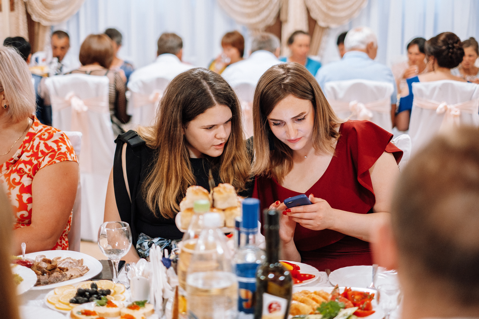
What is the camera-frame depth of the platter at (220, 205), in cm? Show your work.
Opposite edges: (176, 215), (241, 209)
Actual size parallel to the image plane ≈ 14.6 cm
Size in the image = √((241 - 176)² + (215 - 209)²) = 65 px
Focal length ≈ 700 px
Distance from the camera = focal length × actual size / size in the image = 700 × 14.6 / 65 = 157.2 cm
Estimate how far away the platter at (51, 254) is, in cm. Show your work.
Opposite edges: (26, 254), (102, 267)
Actual size parallel to the image plane ≈ 20.2 cm
Size in the image = √((102 - 26)² + (267 - 254)²) = 77 px
Distance from the camera = focal length × actual size / size in the image = 700 × 20.2 / 77 = 183.6 cm
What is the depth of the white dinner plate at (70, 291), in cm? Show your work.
Opposite edges: (44, 303), (125, 286)
Actual size parallel to the image plane ≈ 18.9 cm
Size in the image = √((125 - 44)² + (303 - 286)²) = 83 px
Distance from the camera = focal length × actual size / size in the image = 700 × 18.9 / 83 = 159.4 cm
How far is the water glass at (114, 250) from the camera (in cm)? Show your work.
Opposite edges: (115, 221), (115, 283)
Actual size parallel to the image plane ≈ 15.2 cm
Size in the image = 283 - 221 = 62 px
Distance from the camera = focal length × actual size / size in the image = 700 × 15.2 / 62 = 171.6 cm
